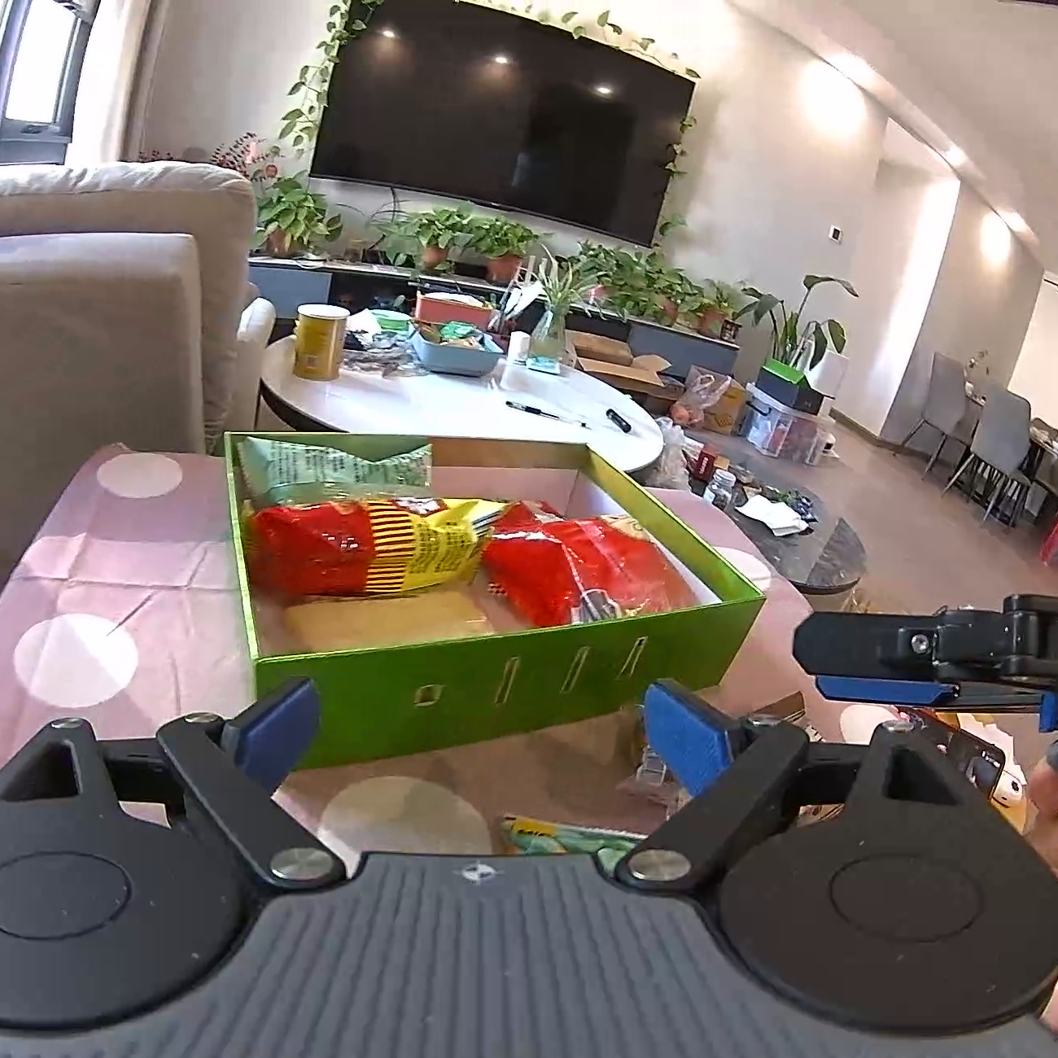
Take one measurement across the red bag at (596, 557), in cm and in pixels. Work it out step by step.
Physical size ≈ 10.4 cm
Opposite edges: (485, 572), (659, 549)
Apparent size = √((659 - 485)² + (572 - 549)²) = 176 px
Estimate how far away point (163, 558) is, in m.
0.345
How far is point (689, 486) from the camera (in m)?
1.055
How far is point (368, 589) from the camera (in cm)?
31.2
